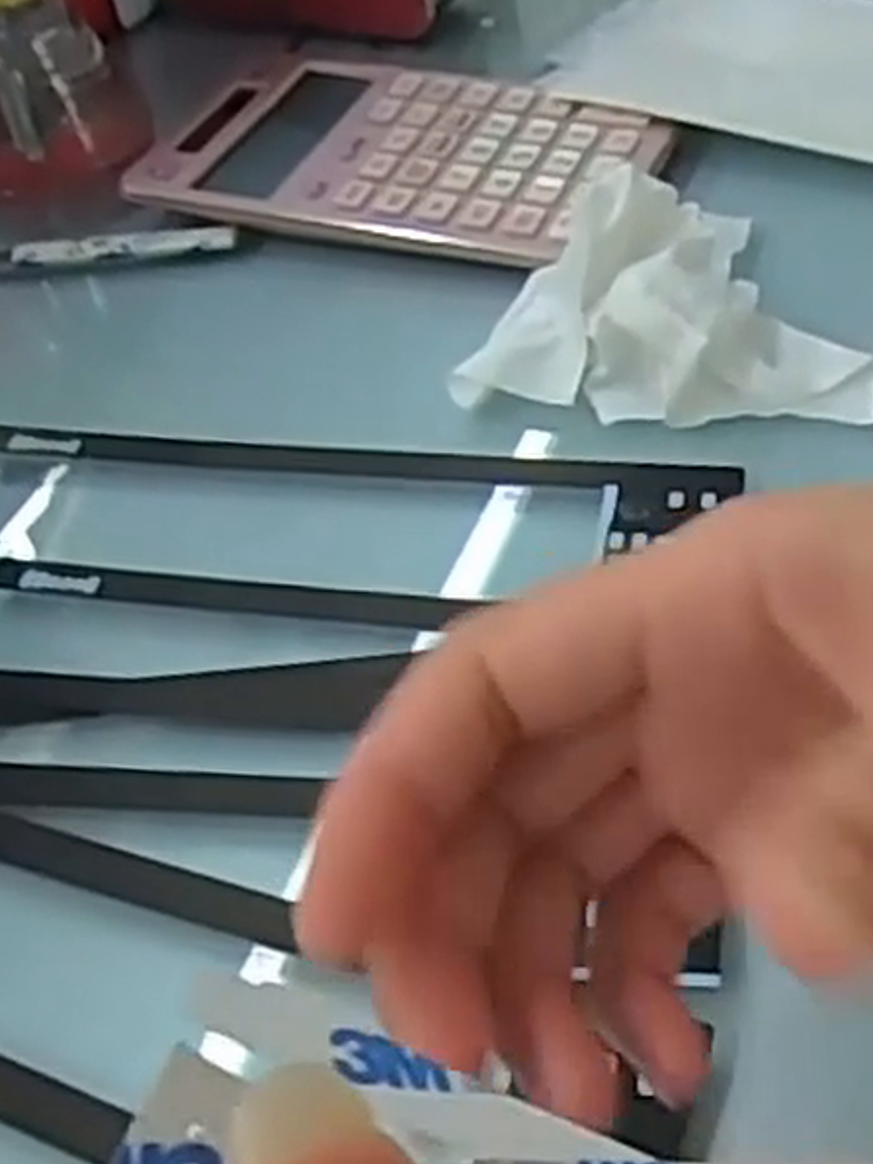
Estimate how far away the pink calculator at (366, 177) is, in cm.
52.2
